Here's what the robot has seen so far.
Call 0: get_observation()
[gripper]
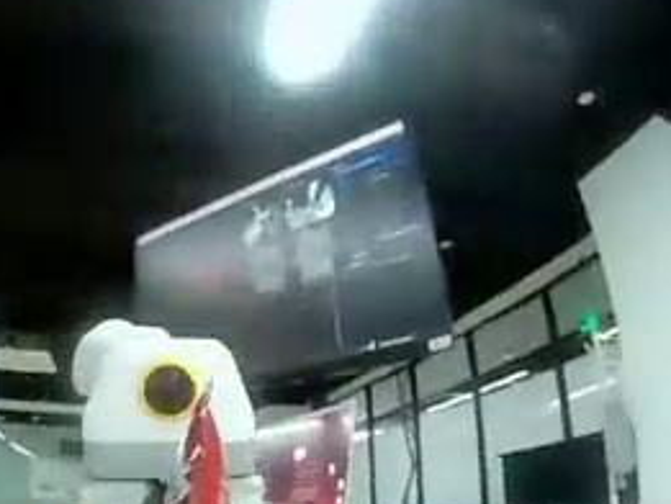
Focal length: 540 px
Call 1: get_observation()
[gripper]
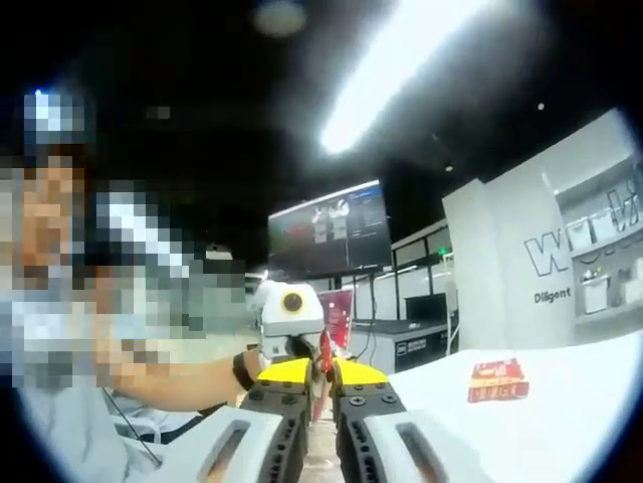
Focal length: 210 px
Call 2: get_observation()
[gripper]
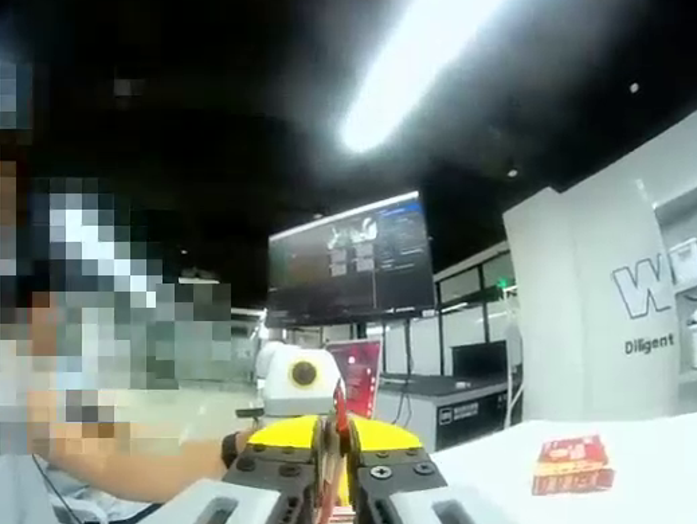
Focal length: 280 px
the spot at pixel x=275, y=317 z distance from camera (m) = 0.97
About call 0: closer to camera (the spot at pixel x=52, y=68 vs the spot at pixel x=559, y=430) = spot at pixel x=52, y=68
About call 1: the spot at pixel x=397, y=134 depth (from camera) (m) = 1.85
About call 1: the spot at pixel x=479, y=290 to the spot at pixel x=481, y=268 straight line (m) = 0.28
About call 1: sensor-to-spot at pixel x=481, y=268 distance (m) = 2.13
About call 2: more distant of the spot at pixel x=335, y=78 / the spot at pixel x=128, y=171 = spot at pixel x=128, y=171
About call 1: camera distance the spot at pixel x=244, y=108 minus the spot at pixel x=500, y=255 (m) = -0.40
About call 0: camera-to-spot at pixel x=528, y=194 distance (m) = 3.29
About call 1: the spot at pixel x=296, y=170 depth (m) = 2.48
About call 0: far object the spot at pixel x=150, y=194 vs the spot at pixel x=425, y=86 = spot at pixel x=150, y=194
